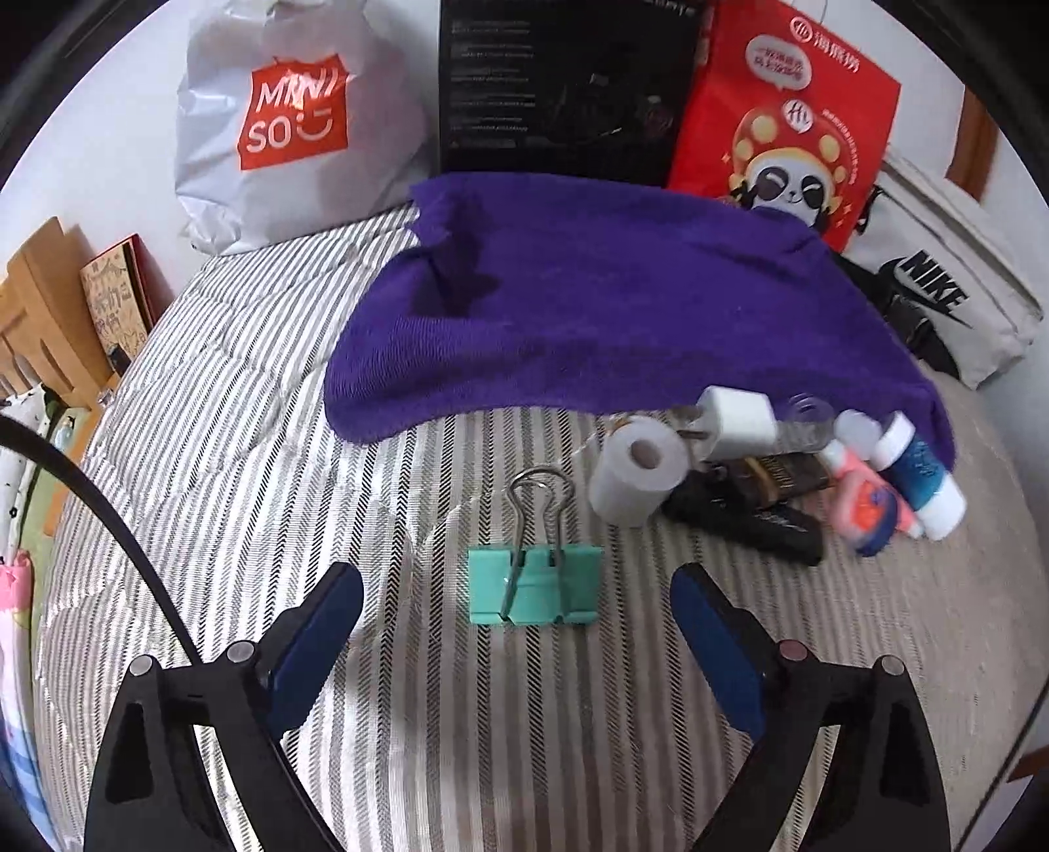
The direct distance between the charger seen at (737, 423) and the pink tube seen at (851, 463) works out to 84 millimetres.
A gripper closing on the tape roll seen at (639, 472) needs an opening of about 28 millimetres.
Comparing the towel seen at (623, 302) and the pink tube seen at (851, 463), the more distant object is the towel.
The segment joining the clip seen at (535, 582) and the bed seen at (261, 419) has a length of 148 millimetres.
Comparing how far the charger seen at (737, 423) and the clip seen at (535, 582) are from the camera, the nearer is the clip.
